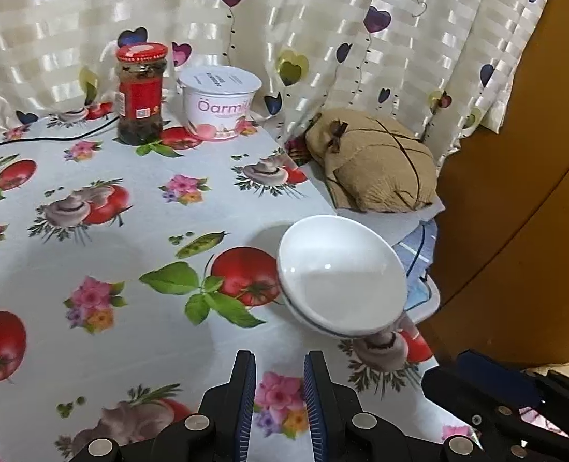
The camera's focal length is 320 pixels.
Query: How far is point (x=212, y=433) from where the picture was taken?
[A] 68 mm [B] 39 mm
Result: [A]
Query: What is the Euclidean distance between point (x=57, y=314) and point (x=168, y=261)?
[A] 115 mm [B] 62 mm
Result: [A]
Query: Given point (x=81, y=148) and point (x=501, y=203), return the one farther from the camera.
[A] point (x=501, y=203) [B] point (x=81, y=148)
Result: [A]
Query: Okay, point (x=57, y=314) versus point (x=161, y=215): which one's closer to the camera?
[A] point (x=161, y=215) [B] point (x=57, y=314)
Result: [B]
Query: Along the viewing direction, how far away is point (x=168, y=261)?
[A] 762 mm [B] 1257 mm [C] 463 mm [D] 281 mm
Result: [D]
Query: Depth to point (x=340, y=304), please.
[A] 130 mm [B] 617 mm [C] 283 mm
Result: [C]
Query: Estimate the true distance between point (x=161, y=215) and point (x=501, y=203).
[A] 456 mm [B] 128 mm [C] 859 mm [D] 242 mm
Result: [C]
